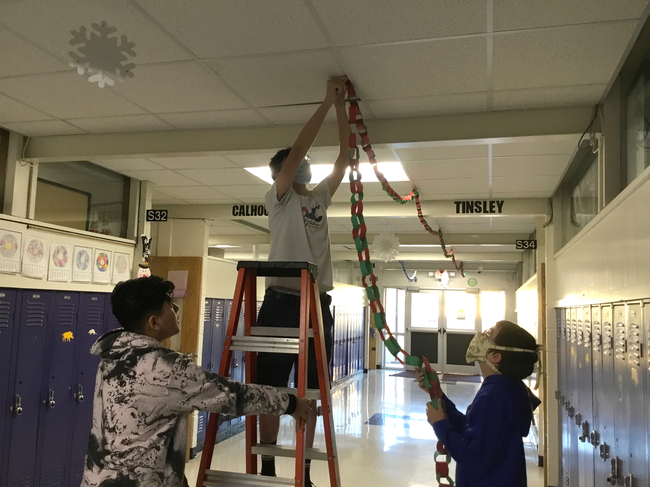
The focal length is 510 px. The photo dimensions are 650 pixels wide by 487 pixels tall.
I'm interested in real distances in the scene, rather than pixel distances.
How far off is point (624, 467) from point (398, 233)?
635 cm

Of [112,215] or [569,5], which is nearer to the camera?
[569,5]

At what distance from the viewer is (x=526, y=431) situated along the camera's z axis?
1.84 m

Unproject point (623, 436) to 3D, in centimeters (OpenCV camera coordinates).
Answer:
(124, 80, 214)

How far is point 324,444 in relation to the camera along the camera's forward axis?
566 centimetres

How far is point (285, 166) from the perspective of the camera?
2.16 metres

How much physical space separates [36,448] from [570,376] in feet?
13.2

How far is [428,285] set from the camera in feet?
46.9

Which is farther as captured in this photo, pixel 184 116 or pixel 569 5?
pixel 184 116

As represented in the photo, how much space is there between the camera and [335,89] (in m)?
2.71

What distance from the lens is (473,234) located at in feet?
27.2

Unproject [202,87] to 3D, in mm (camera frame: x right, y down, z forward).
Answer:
(-689, -874, 2887)

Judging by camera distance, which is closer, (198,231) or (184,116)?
(184,116)

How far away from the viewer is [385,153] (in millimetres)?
4098

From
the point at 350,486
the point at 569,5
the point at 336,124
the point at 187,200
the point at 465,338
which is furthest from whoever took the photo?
the point at 465,338

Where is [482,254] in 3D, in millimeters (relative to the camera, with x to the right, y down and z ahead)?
(3168, 224, 10383)

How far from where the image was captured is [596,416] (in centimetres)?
271

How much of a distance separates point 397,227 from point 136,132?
4.90 m

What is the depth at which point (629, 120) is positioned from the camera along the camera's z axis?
9.21 feet

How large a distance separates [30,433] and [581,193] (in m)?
4.75

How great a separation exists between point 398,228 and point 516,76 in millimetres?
5330

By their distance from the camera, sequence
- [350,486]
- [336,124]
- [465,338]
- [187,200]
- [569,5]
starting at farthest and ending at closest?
1. [465,338]
2. [187,200]
3. [350,486]
4. [336,124]
5. [569,5]

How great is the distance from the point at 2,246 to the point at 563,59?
3.70 meters
